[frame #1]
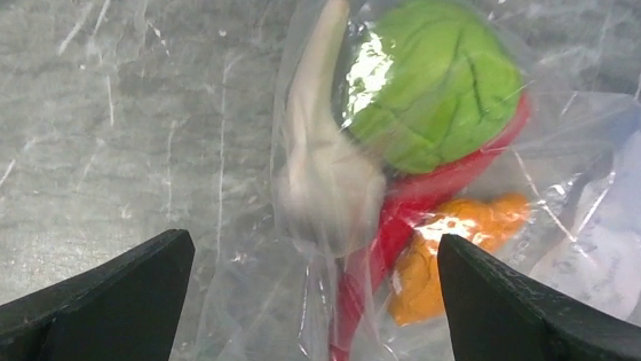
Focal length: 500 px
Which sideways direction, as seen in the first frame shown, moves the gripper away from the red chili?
Left
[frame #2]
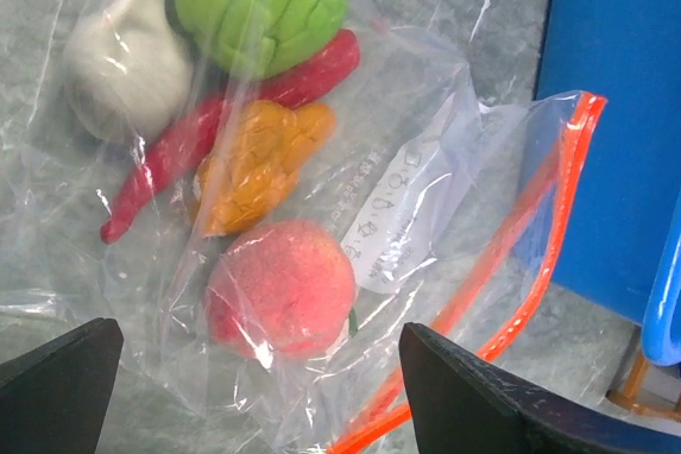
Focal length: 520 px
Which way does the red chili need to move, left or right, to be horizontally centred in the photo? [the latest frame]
Right
